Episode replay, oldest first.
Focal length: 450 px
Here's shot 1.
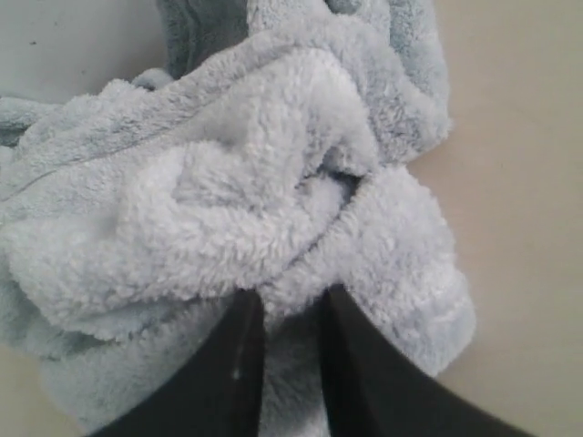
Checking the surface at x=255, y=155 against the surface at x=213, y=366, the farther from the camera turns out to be the surface at x=255, y=155.
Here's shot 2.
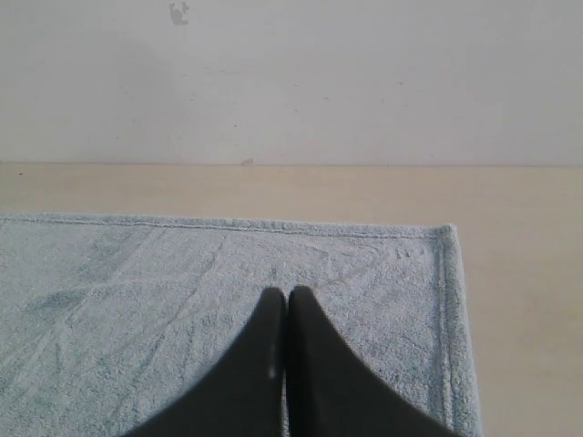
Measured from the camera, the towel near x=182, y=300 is 43.8 centimetres away.
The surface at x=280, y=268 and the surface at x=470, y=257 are 19.6 centimetres apart.
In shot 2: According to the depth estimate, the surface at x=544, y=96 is 59.1 centimetres from the camera.
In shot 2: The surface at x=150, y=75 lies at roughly 69.8 centimetres from the camera.
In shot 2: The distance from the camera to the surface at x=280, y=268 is 47.3 centimetres.
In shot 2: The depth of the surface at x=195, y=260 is 49.8 centimetres.
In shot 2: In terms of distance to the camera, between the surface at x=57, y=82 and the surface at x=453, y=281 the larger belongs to the surface at x=57, y=82.
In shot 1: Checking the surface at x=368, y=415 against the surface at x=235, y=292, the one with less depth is the surface at x=368, y=415.
